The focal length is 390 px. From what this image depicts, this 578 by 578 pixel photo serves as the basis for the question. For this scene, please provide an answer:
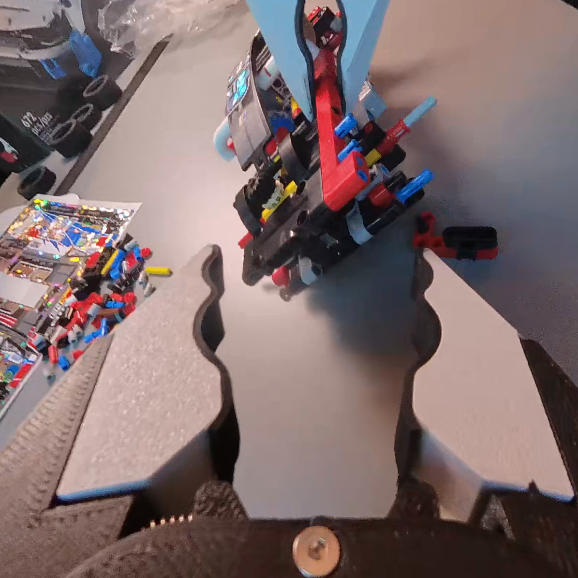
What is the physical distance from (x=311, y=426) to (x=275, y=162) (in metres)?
0.119

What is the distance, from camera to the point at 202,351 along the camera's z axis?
89 mm

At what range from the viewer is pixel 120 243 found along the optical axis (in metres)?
0.323

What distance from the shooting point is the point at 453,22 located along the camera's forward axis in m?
0.281

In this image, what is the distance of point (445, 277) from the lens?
109 mm

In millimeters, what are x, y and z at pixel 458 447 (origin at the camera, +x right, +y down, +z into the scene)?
(30, 27, 65)

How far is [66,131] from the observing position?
1.633 feet

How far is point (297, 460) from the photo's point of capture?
174mm

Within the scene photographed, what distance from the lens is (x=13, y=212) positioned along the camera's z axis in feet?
1.545

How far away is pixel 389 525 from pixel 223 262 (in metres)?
0.225

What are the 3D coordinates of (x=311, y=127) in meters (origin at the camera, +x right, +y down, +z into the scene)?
(0.010, -0.068, 0.165)

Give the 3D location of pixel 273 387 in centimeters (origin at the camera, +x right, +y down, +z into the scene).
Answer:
(-0.7, 5.0, 19.9)

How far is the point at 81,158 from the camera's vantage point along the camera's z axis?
1.542ft

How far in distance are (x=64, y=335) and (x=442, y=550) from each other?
31.0cm

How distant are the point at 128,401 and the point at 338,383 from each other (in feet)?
0.397

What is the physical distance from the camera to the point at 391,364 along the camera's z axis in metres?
0.175
